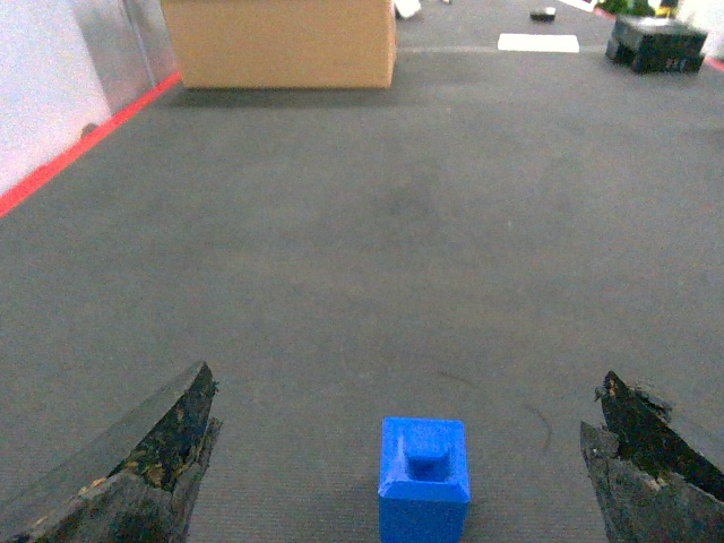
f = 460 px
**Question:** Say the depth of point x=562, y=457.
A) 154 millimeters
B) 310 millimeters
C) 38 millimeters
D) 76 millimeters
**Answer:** B

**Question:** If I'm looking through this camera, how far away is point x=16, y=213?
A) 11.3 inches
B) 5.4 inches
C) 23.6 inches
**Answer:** C

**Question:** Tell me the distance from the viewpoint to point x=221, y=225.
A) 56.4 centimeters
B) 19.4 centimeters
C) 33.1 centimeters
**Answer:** A

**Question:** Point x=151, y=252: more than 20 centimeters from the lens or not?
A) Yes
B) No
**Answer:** A

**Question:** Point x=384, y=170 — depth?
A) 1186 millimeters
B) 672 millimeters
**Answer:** B

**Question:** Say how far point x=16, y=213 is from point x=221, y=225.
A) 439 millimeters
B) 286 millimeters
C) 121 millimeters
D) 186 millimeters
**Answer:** B

